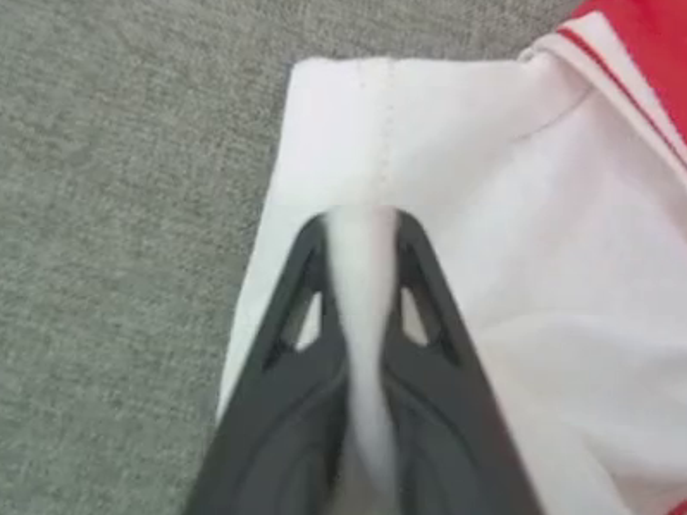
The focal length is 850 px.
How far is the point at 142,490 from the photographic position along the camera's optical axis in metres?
0.13

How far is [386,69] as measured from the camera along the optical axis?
142mm

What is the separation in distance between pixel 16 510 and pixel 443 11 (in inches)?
4.27

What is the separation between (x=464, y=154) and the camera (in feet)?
0.45

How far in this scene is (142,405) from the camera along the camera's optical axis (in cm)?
13.5

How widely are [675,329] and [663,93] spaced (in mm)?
46

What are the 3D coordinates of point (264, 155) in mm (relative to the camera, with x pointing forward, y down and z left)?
(144, -17, 14)

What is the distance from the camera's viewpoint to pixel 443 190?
5.27 inches

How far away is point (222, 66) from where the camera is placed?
0.14 metres

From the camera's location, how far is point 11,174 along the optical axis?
134 millimetres

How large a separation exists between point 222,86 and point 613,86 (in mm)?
70

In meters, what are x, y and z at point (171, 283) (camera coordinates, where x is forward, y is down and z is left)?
(0.138, 0.004, 0.027)

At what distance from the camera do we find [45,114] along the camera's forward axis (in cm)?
13.6

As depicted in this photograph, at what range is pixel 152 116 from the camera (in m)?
0.14

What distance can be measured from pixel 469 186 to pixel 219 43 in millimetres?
50

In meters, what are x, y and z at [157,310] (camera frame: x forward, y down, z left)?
(0.137, 0.008, 0.029)

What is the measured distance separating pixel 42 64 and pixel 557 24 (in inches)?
3.79

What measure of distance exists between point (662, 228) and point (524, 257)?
0.03 m
